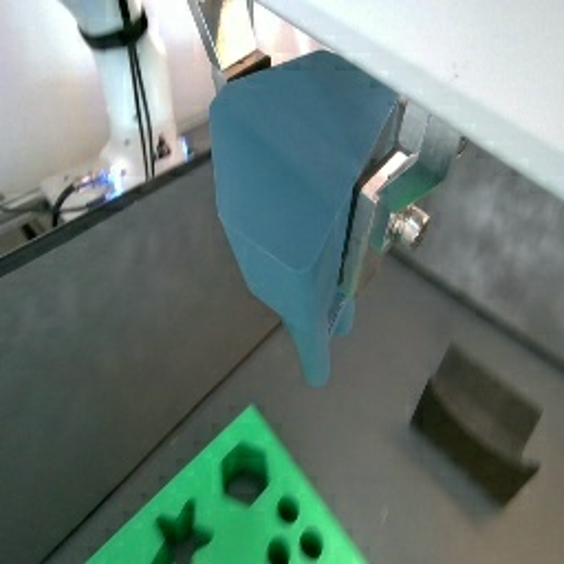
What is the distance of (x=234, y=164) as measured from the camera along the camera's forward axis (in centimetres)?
12.6

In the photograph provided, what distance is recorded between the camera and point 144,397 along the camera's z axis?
16.23 inches

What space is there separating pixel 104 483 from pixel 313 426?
0.250 m

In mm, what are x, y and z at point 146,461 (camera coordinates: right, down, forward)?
(-154, 159, 410)

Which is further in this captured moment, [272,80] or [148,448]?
[148,448]

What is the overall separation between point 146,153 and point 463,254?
0.551 metres

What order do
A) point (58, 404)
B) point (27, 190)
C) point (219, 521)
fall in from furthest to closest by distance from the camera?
point (27, 190)
point (58, 404)
point (219, 521)

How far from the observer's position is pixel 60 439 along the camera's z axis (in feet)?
1.181

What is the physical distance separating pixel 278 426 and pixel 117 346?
209 mm

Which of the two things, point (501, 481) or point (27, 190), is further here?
point (27, 190)

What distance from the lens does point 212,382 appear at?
0.464 meters

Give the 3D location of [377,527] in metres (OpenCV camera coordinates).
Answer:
(0.113, 0.202, 0.379)

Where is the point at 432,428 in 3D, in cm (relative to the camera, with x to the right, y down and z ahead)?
(19.6, 13.5, 42.7)

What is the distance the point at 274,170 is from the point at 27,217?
2.495 ft

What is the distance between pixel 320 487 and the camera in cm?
40.0

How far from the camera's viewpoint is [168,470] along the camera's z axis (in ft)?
1.330

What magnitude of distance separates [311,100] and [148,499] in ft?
1.247

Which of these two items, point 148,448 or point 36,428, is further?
point 148,448

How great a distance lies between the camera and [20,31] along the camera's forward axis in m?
0.651

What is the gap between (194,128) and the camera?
0.913 m

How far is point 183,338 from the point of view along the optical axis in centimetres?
44.5

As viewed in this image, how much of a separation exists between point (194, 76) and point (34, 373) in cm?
80.5

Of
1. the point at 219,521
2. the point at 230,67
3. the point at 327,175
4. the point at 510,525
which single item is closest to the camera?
the point at 327,175
